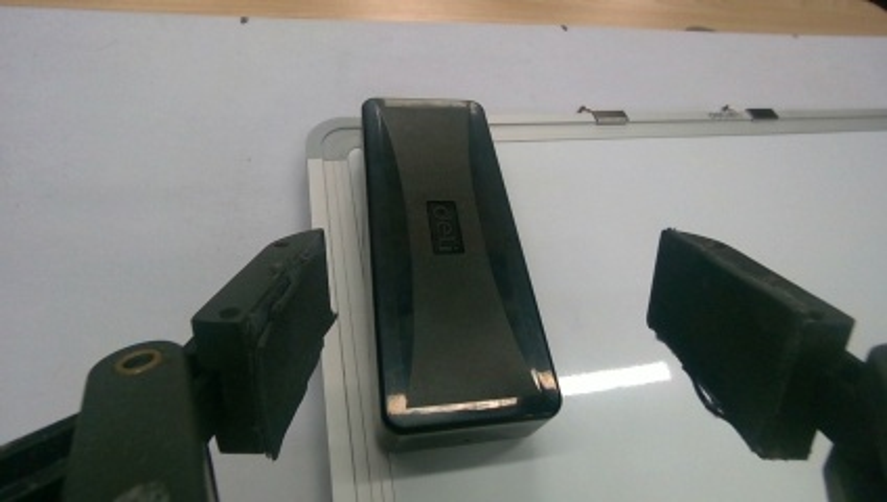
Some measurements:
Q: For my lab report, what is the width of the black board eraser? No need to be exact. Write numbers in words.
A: Two inches
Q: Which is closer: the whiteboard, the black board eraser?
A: The black board eraser
